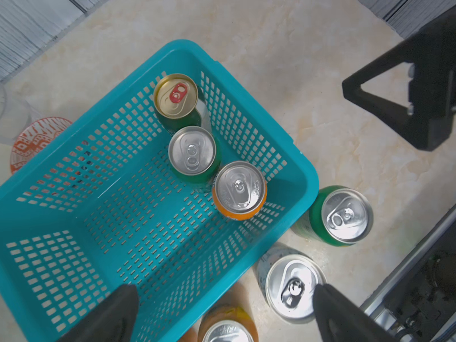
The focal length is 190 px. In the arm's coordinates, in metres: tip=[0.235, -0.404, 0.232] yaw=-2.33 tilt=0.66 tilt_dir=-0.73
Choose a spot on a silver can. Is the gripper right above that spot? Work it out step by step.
Silver can: at (289, 274)
Going straight down, the gripper lands at: (220, 241)
Offset right in the image ≈ 0.061 m
Offset up in the image ≈ -0.014 m
Image right, in the arm's axes = (cos(yaw), sin(yaw)) = (cos(-2.33), sin(-2.33)) = (-0.688, -0.725)
Image up, in the arm's axes = (-sin(yaw), cos(yaw)) = (0.725, -0.688)
Move = offset right · image right + offset up · image up = 0.061 · (-0.688, -0.725) + (-0.014) · (0.725, -0.688) = (-0.052, -0.035) m
Goal = tip + move = (0.235, -0.404) + (-0.052, -0.035) = (0.183, -0.439) m
Distance to move = √((-0.052)² + (-0.035)²) = 0.063 m
Lined up (within 0.02 m)? 0.063 ≥ 0.02, so no
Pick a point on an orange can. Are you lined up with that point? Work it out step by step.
Orange can: at (240, 188)
Going straight down, the gripper lands at: (220, 241)
Offset right in the image ≈ 0.022 m
Offset up in the image ≈ 0.061 m
Image right, in the arm's axes = (cos(yaw), sin(yaw)) = (cos(-2.33), sin(-2.33)) = (-0.688, -0.725)
Image up, in the arm's axes = (-sin(yaw), cos(yaw)) = (0.725, -0.688)
Move = offset right · image right + offset up · image up = 0.022 · (-0.688, -0.725) + 0.061 · (0.725, -0.688) = (0.029, -0.058) m
Goal = tip + move = (0.235, -0.404) + (0.029, -0.058) = (0.264, -0.462) m
Distance to move = √(0.029² + (-0.058)²) = 0.065 m
Lined up (within 0.02 m)? 0.065 ≥ 0.02, so no
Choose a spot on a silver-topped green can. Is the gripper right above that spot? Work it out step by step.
Silver-topped green can: at (337, 220)
Going straight down, the gripper lands at: (220, 241)
Offset right in the image ≈ 0.125 m
Offset up in the image ≈ 0.030 m
Image right, in the arm's axes = (cos(yaw), sin(yaw)) = (cos(-2.33), sin(-2.33)) = (-0.688, -0.725)
Image up, in the arm's axes = (-sin(yaw), cos(yaw)) = (0.725, -0.688)
Move = offset right · image right + offset up · image up = 0.125 · (-0.688, -0.725) + 0.030 · (0.725, -0.688) = (-0.064, -0.111) m
Goal = tip + move = (0.235, -0.404) + (-0.064, -0.111) = (0.171, -0.515) m
Distance to move = √((-0.064)² + (-0.111)²) = 0.128 m
Lined up (within 0.02 m)? 0.128 ≥ 0.02, so no
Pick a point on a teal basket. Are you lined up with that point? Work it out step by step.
Teal basket: at (93, 221)
Going straight down, the gripper lands at: (220, 241)
Offset right in the image ≈ -0.212 m
Offset up in the image ≈ 0.027 m
Image right, in the arm's axes = (cos(yaw), sin(yaw)) = (cos(-2.33), sin(-2.33)) = (-0.688, -0.725)
Image up, in the arm's axes = (-sin(yaw), cos(yaw)) = (0.725, -0.688)
Move = offset right · image right + offset up · image up = -0.212 · (-0.688, -0.725) + 0.027 · (0.725, -0.688) = (0.165, 0.135) m
Goal = tip + move = (0.235, -0.404) + (0.165, 0.135) = (0.400, -0.269) m
Distance to move = √(0.165² + 0.135²) = 0.213 m
Lined up (within 0.02 m)? 0.213 ≥ 0.02, so no
